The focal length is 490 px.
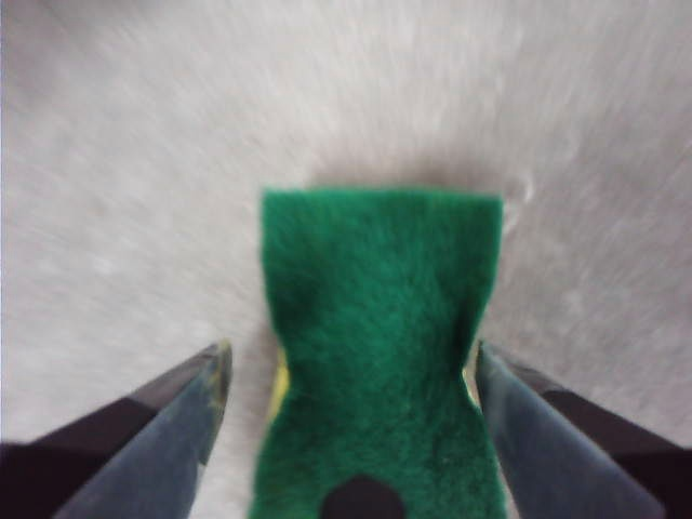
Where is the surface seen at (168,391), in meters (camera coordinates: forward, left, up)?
(0.098, 0.037, -0.027)

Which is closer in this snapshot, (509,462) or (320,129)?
(509,462)

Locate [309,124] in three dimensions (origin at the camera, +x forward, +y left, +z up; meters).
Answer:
(0.175, 0.016, 0.048)

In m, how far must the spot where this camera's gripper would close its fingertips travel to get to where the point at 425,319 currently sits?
0.022

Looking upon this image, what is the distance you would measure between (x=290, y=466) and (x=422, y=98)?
129 mm

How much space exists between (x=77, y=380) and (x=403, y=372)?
110 millimetres

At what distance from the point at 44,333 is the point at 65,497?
11.8 cm

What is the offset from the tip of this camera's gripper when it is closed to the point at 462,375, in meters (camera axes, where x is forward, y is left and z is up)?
(0.006, -0.031, -0.008)

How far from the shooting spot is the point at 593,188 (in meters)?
0.173

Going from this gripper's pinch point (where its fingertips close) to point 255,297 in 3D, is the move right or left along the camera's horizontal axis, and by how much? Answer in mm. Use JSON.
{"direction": "left", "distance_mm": 34}

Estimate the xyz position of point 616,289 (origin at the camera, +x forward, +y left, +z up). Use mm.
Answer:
(168, -90, -11)

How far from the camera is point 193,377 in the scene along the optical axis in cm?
10.5

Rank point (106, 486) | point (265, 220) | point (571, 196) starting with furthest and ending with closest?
point (571, 196)
point (265, 220)
point (106, 486)

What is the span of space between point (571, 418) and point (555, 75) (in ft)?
0.442

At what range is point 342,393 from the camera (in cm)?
13.4

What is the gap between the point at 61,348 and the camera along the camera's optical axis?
0.164 metres

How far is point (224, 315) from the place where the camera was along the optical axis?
166 millimetres

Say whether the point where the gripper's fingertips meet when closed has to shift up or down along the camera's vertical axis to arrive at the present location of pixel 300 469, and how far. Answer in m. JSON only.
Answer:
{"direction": "down", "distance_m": 0.031}

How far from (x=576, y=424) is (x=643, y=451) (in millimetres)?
13

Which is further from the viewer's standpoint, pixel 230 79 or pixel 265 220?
pixel 230 79

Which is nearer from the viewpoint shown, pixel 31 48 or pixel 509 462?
pixel 509 462

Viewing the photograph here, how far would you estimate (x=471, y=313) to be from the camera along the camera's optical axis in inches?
5.69

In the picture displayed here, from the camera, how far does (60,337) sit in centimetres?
16.4

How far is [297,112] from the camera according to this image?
6.91 inches

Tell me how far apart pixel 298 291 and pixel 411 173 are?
63mm

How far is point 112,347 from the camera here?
16.4cm

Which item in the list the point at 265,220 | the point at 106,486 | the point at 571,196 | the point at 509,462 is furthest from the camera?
the point at 571,196
